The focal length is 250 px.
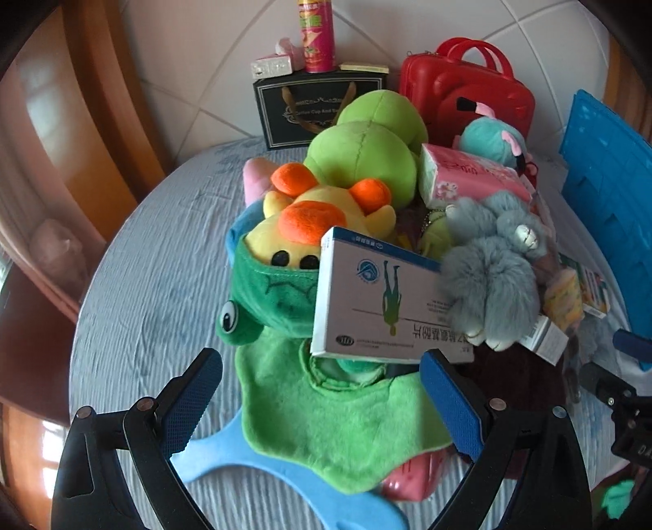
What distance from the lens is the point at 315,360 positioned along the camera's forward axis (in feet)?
0.664

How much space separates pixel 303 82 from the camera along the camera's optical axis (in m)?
0.395

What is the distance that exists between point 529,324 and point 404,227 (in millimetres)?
172

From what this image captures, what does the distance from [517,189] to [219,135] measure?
72.5 centimetres

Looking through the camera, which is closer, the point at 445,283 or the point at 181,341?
the point at 445,283

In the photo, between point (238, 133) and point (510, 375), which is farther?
point (238, 133)

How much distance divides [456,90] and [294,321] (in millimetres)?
478

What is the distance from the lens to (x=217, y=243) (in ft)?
1.234

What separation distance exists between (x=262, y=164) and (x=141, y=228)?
340 mm

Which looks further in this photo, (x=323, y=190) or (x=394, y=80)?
(x=394, y=80)

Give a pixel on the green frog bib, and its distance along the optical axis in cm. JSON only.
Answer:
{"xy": [346, 424], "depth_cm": 14.8}

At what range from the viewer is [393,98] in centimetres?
26.0

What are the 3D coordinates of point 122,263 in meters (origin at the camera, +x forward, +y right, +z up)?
(0.379, -0.390, 0.030)

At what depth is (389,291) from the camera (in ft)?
0.452

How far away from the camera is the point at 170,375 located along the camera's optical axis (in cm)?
25.7

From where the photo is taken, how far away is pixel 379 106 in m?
0.254

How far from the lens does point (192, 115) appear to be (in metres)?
0.534

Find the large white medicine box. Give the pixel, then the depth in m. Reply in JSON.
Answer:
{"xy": [379, 310], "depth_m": 0.131}

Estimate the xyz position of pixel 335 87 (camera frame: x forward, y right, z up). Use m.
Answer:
(0.404, 0.028, 0.391)
